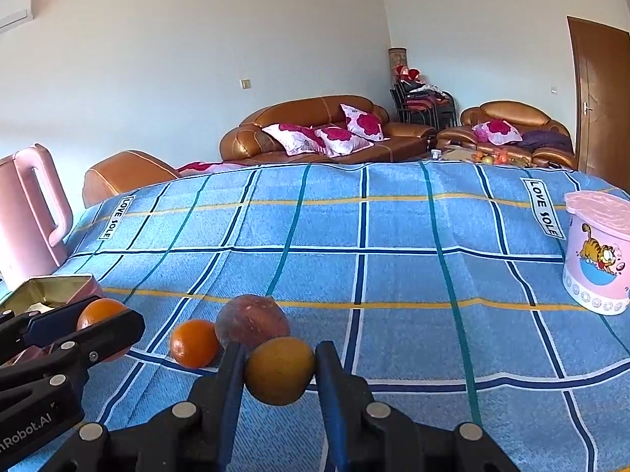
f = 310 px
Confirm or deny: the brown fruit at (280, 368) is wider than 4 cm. Nope
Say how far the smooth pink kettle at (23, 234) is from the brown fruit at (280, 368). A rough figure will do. Around 49 cm
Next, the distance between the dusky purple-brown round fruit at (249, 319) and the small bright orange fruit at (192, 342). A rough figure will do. Around 5 cm
